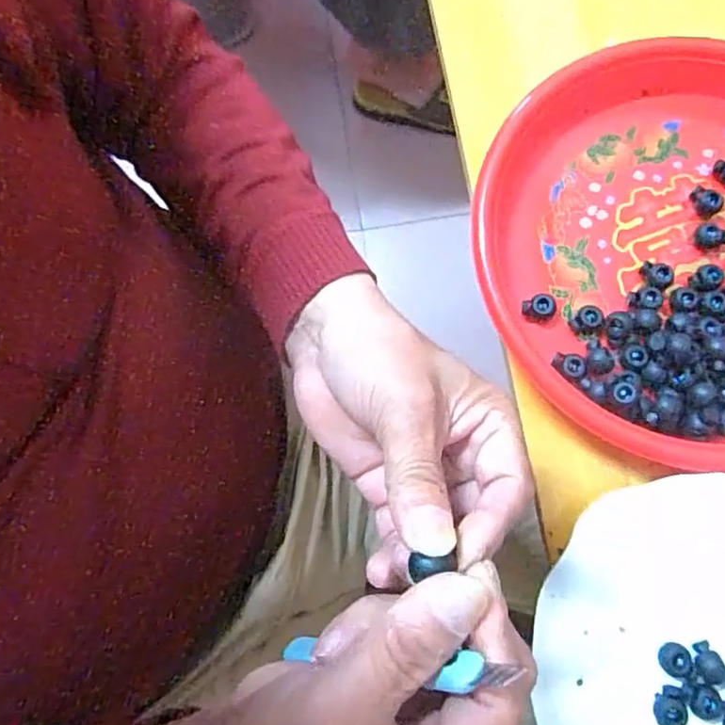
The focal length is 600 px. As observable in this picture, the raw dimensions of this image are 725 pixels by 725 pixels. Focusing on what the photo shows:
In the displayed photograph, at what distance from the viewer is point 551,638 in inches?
11.67

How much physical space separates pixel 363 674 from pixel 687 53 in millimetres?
383

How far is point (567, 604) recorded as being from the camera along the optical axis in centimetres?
30.0

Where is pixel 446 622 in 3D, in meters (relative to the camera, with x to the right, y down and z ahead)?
(0.028, 0.081, 0.191)

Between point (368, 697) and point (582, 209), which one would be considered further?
point (582, 209)

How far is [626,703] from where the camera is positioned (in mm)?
298

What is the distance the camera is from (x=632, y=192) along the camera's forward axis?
35.1cm

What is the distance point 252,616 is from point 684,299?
30.3 cm

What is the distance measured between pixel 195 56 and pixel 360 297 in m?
0.173

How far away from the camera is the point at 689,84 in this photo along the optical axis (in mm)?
356

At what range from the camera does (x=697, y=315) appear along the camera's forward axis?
1.051ft

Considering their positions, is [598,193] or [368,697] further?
[598,193]

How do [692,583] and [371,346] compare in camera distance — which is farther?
[692,583]

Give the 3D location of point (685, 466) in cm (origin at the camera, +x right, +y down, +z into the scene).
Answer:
(16.8, 5.3, 29.8)

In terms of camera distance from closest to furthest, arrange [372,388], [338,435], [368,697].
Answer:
[368,697] → [372,388] → [338,435]

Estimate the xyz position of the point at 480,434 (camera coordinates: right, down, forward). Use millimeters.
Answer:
(50, 30, 247)

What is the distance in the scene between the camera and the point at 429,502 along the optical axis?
21.6 centimetres

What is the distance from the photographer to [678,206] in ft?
1.133

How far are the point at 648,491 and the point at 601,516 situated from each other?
2.8 cm

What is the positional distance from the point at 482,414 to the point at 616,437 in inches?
3.99

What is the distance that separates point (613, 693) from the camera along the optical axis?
298 millimetres

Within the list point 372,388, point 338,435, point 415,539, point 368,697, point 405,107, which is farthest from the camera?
point 405,107

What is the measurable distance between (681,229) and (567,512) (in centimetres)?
18.3
